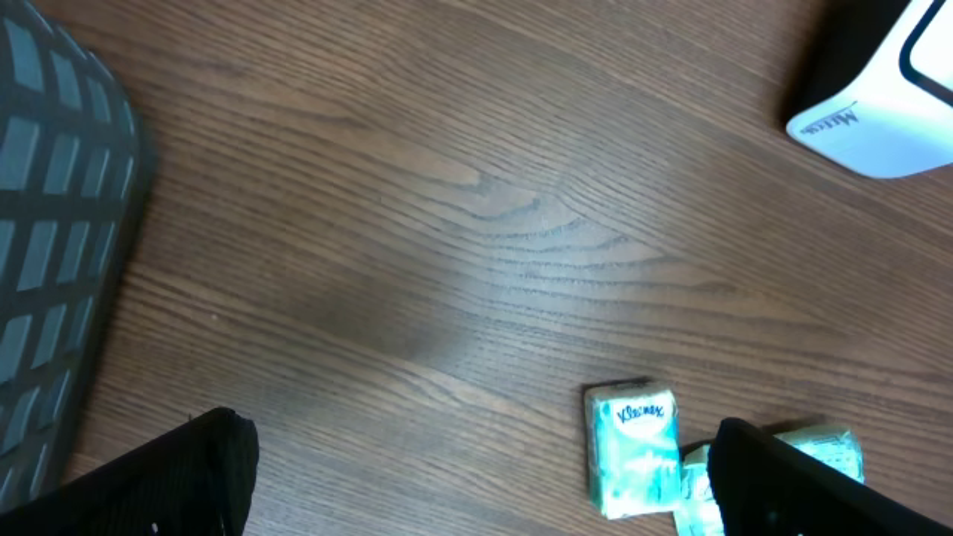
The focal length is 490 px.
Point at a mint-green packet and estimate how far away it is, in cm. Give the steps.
Pixel: (630, 408)
Edges: (590, 453), (678, 448)
Apparent size = √((678 − 590)² + (453 − 448)²) = 88 px
True size ≈ 5.2 cm
Distance from the camera = focal length × true size / apparent size = 490 × 5.2 / 88 = 29.0 cm
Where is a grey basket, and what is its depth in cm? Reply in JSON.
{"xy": [75, 163], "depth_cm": 18.4}
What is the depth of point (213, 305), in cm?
27.6
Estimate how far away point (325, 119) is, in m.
0.279
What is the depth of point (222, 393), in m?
0.280
